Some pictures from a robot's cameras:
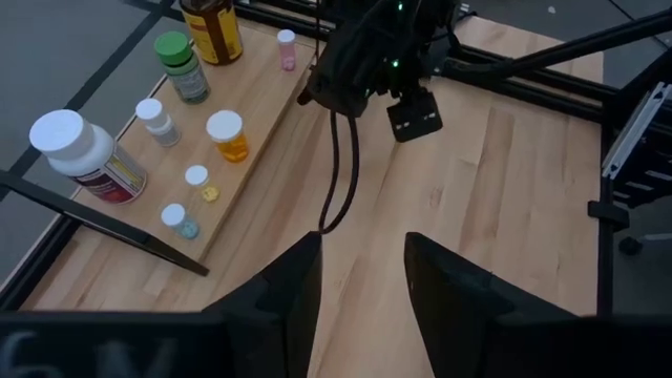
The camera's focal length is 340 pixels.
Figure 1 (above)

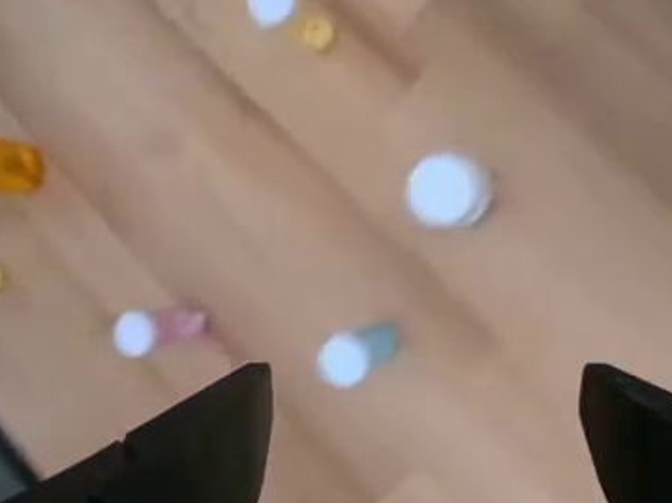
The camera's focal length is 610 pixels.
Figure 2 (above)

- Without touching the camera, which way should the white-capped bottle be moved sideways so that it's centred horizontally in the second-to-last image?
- Right
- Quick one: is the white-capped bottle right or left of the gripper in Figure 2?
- Right
